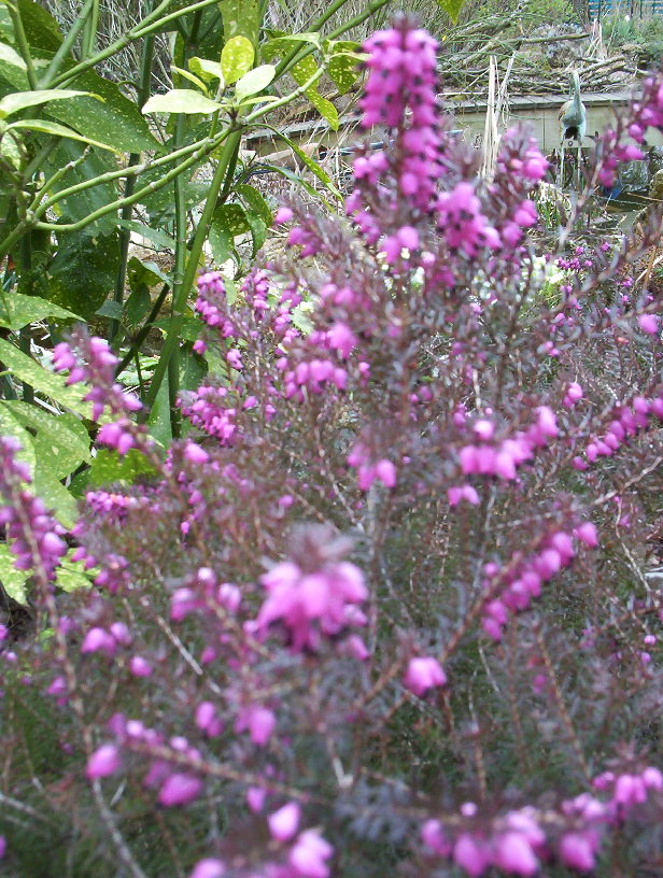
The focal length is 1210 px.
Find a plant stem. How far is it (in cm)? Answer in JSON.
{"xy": [130, 185], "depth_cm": 144.6}
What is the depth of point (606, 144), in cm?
99.5
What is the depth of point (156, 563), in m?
0.916
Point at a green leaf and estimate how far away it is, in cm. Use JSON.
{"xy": [106, 115], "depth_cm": 130.7}
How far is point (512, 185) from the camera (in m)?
0.953
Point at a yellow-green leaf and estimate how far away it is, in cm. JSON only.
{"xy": [181, 102], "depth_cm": 111.1}
